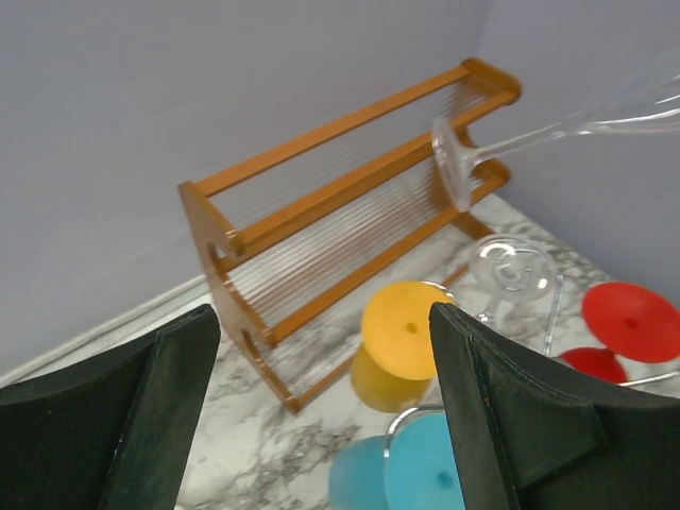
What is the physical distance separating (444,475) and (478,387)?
17.4 cm

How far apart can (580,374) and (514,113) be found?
0.868 meters

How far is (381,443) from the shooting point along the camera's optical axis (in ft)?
0.839

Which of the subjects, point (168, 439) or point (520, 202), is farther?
point (520, 202)

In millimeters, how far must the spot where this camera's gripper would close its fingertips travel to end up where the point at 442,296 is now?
186

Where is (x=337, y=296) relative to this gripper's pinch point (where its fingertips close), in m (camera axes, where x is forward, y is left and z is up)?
(0.376, 0.001, -0.027)

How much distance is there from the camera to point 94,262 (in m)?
0.570

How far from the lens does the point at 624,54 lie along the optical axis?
2.115 ft

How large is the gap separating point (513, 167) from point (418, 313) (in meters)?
0.702

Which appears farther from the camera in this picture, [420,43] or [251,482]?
[420,43]

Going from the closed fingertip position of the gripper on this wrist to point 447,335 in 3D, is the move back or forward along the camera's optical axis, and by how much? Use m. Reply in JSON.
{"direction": "back", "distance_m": 0.021}

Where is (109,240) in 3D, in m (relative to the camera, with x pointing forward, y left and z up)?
(0.565, 0.320, 0.027)

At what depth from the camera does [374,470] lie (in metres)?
0.250

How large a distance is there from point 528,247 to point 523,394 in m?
0.308

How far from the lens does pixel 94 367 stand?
0.287ft

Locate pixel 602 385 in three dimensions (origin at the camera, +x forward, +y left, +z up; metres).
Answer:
(0.076, -0.048, -0.023)

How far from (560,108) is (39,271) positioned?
2.854ft

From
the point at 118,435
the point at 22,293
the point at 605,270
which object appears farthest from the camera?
the point at 605,270

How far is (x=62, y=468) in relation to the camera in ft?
0.216

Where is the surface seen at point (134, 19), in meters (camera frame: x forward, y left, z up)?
(0.415, 0.211, 0.243)

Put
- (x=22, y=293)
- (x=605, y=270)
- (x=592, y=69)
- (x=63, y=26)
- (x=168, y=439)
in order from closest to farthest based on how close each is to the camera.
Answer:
1. (x=168, y=439)
2. (x=63, y=26)
3. (x=22, y=293)
4. (x=592, y=69)
5. (x=605, y=270)

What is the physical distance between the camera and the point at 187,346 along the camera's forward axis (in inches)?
4.65

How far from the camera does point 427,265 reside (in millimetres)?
774

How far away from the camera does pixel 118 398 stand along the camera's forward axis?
0.082m

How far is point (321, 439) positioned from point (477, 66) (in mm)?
594

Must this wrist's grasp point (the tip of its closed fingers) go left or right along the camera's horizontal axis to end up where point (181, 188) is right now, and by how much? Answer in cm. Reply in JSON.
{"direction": "left", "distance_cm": 15.9}
